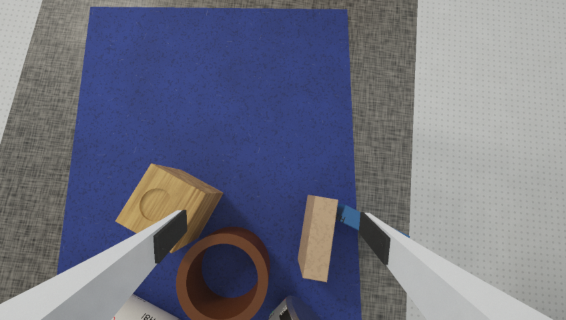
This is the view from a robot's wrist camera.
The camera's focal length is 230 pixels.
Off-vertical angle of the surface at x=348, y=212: 89 degrees
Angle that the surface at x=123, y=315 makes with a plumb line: 34 degrees
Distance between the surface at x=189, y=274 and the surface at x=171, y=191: 10 centimeters
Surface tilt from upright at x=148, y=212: 89 degrees
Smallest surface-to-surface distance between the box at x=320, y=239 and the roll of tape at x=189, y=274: 4 centimeters
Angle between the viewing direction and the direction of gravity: 8 degrees
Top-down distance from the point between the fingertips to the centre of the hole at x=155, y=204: 12 centimeters
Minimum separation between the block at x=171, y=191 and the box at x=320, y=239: 11 centimeters
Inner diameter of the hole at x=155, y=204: 3 centimeters
